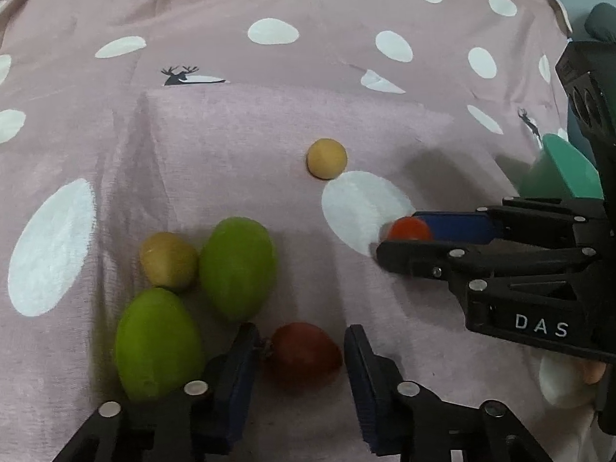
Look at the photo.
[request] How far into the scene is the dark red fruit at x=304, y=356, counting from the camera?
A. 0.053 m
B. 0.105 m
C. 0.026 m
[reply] B
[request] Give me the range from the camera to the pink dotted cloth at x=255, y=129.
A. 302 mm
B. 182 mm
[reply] B
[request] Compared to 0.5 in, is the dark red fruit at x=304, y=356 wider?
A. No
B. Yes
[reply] B
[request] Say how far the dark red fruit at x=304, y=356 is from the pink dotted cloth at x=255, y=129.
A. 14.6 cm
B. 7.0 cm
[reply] A
